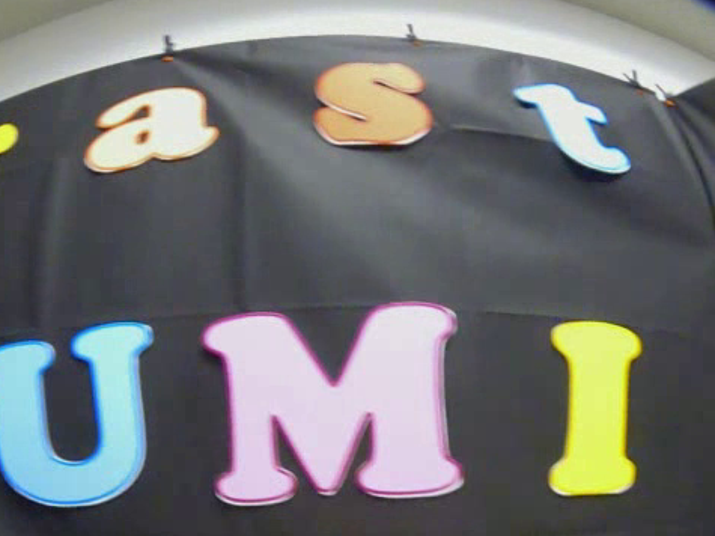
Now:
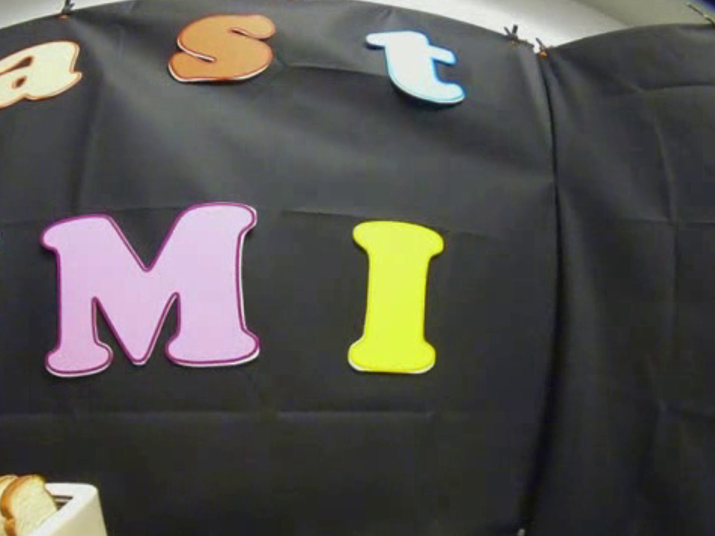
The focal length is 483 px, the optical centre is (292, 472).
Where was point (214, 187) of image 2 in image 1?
[400, 280]
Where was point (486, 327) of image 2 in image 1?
[679, 434]
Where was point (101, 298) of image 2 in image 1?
[281, 417]
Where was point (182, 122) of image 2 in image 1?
[350, 197]
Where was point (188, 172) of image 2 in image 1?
[369, 261]
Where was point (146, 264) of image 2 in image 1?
[332, 377]
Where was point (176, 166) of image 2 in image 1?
[354, 253]
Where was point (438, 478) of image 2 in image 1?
out of view
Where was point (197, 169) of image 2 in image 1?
[378, 257]
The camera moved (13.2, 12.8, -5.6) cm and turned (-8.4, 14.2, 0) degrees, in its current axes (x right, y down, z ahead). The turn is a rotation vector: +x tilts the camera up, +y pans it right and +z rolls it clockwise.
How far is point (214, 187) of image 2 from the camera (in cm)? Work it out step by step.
Same point in image 1: (400, 280)
Lens distortion: too large to triangulate
Estimated depth ~ 66.1 cm
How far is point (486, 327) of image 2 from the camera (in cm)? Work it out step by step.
Same point in image 1: (679, 434)
Lens distortion: too large to triangulate
Estimated depth ~ 82.1 cm
